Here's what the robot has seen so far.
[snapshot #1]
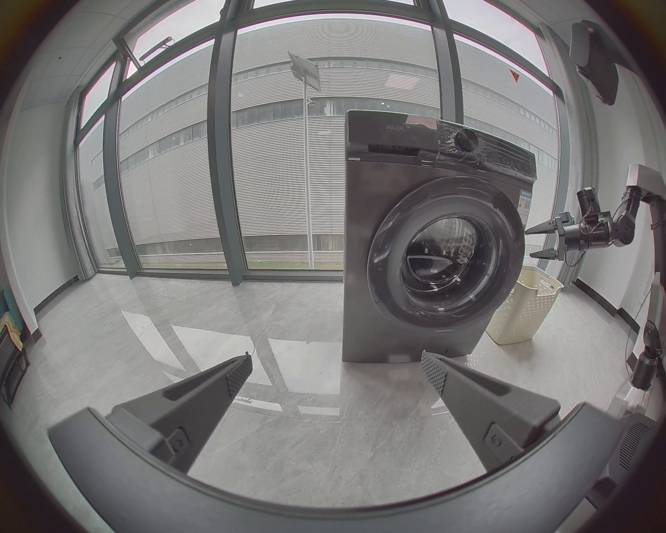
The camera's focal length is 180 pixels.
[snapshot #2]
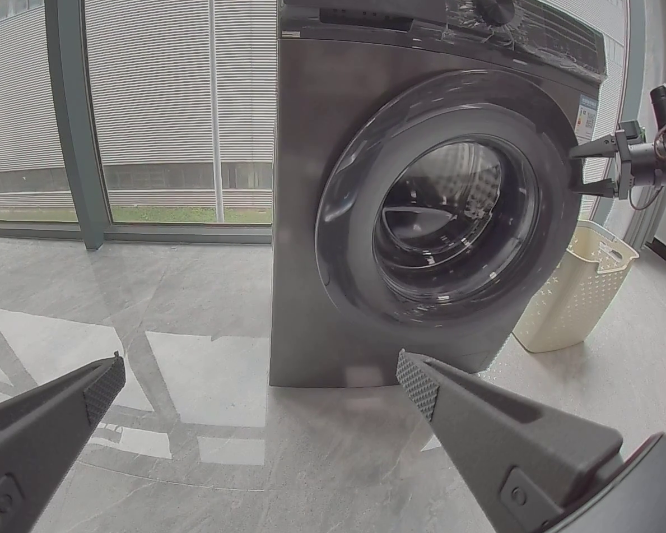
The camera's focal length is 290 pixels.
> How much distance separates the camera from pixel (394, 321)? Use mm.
About 590 millimetres
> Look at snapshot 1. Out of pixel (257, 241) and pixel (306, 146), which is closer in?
Pixel (306, 146)
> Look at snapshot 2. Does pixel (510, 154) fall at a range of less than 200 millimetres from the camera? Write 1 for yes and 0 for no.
0
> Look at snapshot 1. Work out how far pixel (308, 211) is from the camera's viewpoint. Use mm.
About 1162 millimetres
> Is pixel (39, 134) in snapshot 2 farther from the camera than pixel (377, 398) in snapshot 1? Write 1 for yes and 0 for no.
1
